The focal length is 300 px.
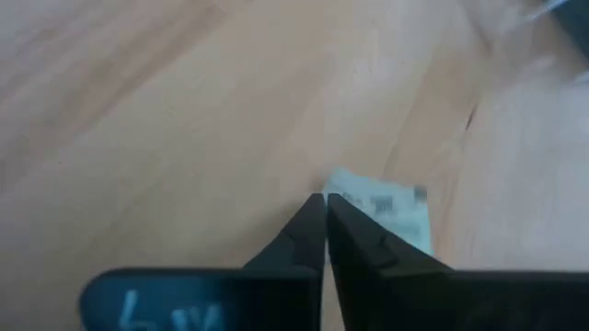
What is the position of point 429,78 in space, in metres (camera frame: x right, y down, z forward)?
(0.070, -0.045, 0.152)

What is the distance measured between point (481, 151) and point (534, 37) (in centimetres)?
15.5

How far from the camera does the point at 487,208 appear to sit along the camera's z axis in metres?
0.15

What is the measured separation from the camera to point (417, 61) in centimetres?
15.1

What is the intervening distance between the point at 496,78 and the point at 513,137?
39 millimetres

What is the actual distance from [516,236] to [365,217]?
0.12m

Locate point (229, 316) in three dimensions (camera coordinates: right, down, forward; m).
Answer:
(-0.007, 0.017, 0.034)

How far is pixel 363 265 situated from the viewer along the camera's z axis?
0.07 metres

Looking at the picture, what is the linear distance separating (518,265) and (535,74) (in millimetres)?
153

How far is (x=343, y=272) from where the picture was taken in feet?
0.27

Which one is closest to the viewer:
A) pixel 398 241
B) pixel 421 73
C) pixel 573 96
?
pixel 398 241

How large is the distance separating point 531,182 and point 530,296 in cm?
18.1

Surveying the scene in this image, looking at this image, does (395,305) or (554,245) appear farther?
(554,245)

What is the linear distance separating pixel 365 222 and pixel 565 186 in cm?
19.6

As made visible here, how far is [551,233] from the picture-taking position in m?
0.17

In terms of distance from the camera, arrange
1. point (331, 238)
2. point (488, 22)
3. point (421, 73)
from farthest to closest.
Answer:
point (488, 22) > point (421, 73) > point (331, 238)

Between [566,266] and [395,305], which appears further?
[566,266]

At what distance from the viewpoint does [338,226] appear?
8.6cm

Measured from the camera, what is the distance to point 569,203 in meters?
0.19

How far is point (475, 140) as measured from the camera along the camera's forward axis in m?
0.16

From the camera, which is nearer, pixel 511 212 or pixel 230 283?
pixel 230 283

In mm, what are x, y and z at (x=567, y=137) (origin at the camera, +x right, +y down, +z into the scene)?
(203, -21, 217)

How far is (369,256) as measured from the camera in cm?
6.4
